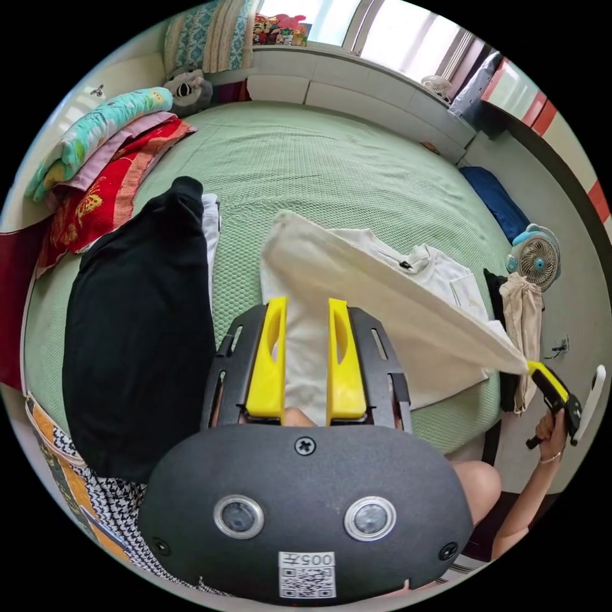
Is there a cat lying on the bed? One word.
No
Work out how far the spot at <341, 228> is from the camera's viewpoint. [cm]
around 30.4 centimeters
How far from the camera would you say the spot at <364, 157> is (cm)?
around 46.6 centimeters
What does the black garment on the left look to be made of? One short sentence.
It seems to be made of soft fabric.
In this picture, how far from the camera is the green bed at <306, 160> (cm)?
around 37.5 centimeters
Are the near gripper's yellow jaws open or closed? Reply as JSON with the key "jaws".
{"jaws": "open"}
